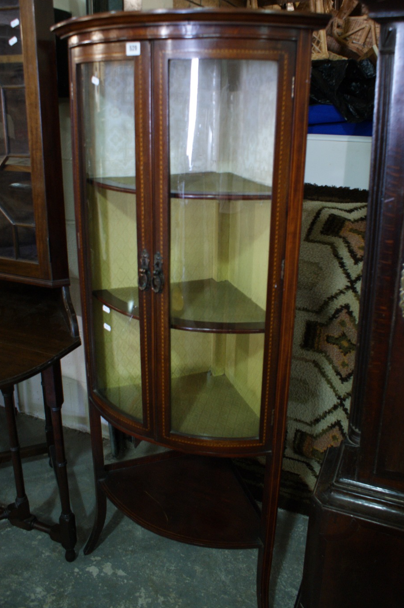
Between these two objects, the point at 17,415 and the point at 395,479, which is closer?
the point at 395,479

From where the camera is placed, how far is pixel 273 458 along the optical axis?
55.9 inches

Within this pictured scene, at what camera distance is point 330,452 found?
1.56 meters

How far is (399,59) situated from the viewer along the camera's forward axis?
41.6 inches

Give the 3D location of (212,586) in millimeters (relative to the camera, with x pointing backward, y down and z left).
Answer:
(-1697, 935, -35)

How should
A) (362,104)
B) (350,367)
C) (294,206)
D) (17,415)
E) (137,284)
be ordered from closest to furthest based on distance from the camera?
(294,206) → (137,284) → (350,367) → (362,104) → (17,415)

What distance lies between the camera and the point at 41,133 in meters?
1.56

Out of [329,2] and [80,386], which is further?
[329,2]

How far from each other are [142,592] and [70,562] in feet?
0.94

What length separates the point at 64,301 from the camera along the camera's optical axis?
5.90 feet

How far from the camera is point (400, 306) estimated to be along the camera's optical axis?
1173 mm

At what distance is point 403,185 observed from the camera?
1112mm

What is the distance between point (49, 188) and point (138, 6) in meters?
0.72

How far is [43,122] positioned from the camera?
1.55 metres

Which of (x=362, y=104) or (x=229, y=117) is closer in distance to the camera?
(x=229, y=117)

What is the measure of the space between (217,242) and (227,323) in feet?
0.75

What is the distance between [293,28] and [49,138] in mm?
817

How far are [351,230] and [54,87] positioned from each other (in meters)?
1.07

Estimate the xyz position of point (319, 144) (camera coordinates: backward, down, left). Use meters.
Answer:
(-2.28, -0.70, -0.52)

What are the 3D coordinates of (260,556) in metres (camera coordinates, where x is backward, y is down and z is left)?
(-1.54, 0.76, -0.18)

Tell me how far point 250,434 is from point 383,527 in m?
0.41

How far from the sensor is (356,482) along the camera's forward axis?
133 centimetres

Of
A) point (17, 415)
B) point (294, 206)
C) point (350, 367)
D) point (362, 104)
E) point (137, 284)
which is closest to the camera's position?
point (294, 206)
